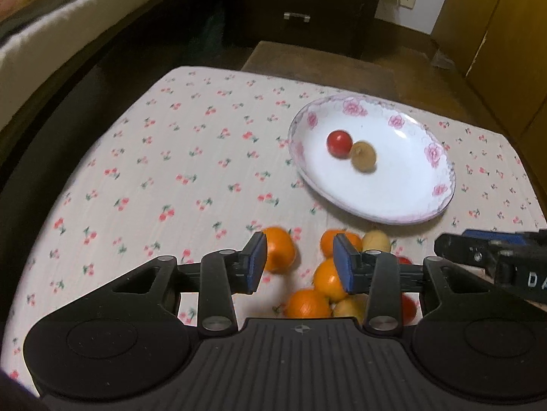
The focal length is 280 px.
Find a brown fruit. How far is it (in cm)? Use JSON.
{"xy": [363, 156], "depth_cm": 29.3}
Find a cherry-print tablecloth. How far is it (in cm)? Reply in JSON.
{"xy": [159, 161], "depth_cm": 26.5}
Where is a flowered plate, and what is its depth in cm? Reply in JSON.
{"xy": [409, 210], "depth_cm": 26.9}
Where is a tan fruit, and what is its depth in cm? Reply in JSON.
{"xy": [375, 241], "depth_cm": 22.7}
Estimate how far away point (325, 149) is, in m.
0.312
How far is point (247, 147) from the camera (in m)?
0.304
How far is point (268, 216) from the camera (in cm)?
25.0
